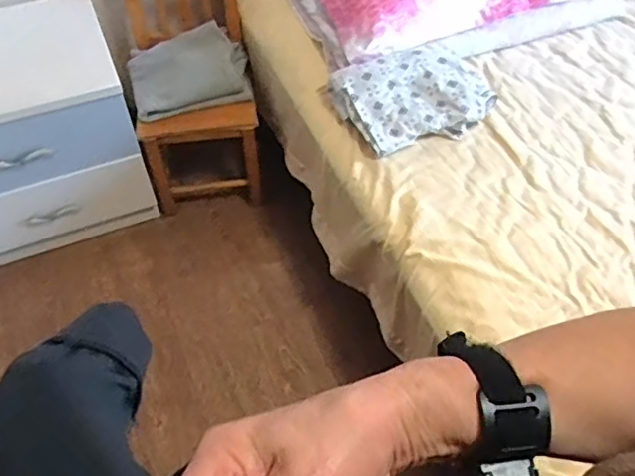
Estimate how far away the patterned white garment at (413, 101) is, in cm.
125.6
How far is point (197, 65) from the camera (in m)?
1.44
